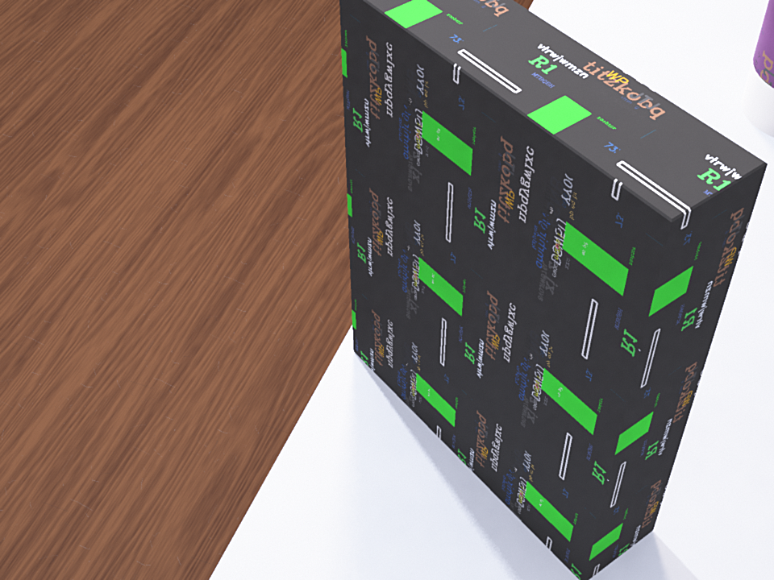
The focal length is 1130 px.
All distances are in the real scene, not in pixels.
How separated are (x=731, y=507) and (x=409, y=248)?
0.778 feet

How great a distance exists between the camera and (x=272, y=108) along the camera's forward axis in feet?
7.72

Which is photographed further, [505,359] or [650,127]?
[505,359]

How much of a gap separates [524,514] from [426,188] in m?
0.20

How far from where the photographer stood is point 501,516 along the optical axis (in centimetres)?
63.1

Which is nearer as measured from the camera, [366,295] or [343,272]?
[366,295]

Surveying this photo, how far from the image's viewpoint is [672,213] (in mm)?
413

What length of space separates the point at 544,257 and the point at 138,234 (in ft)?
5.55

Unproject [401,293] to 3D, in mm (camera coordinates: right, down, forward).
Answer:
(8, 2, 620)

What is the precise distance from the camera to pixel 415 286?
60.2cm

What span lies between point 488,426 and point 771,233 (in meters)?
0.30

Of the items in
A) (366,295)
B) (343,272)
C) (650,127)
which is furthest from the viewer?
(343,272)

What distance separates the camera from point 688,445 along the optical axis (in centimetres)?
66.4

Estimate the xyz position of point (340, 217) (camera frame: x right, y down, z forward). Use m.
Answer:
(-0.087, -0.136, 2.120)

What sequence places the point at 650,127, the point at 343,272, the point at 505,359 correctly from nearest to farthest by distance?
the point at 650,127 → the point at 505,359 → the point at 343,272

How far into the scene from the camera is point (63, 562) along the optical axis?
1620 millimetres

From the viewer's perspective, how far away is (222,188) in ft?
7.15

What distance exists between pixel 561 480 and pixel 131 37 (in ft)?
7.14

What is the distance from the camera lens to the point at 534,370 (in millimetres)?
540

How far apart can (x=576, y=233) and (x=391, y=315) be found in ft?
0.66

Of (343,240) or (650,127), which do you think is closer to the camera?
(650,127)

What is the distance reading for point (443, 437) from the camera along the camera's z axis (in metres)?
0.66

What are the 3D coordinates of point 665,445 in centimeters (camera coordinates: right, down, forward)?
(13.7, 7.6, 55.3)
